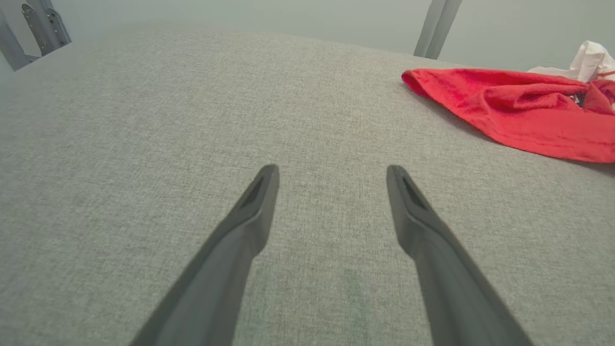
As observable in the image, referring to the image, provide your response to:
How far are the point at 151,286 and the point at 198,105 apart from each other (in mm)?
138

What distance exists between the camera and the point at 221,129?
201mm

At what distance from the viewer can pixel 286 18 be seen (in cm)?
60.9

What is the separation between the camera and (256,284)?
13.5 cm

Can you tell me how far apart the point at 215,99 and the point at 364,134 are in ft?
0.409

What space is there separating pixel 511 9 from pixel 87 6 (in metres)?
0.968

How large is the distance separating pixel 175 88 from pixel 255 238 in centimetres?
19.8

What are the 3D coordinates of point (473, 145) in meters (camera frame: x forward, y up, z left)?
(0.212, 0.023, -0.136)

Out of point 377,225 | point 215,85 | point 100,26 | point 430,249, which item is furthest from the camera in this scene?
point 100,26

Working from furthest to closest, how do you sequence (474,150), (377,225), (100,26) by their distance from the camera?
(100,26) > (474,150) > (377,225)

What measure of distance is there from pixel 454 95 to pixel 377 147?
0.366 ft

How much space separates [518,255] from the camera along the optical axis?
0.152 m

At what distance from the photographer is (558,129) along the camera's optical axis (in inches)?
8.38

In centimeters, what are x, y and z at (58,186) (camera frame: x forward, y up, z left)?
(16.0, -0.8, 14.4)

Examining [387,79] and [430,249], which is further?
[387,79]

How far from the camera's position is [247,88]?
0.788ft

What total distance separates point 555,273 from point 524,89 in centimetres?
16.7

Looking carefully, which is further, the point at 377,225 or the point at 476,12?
the point at 476,12

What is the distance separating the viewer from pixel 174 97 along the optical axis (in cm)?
22.2

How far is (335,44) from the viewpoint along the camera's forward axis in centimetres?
33.0

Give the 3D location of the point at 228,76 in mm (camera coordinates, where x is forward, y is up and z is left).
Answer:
(251, 90, 73)

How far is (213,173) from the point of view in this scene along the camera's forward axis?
0.174m

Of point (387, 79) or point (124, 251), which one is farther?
point (387, 79)
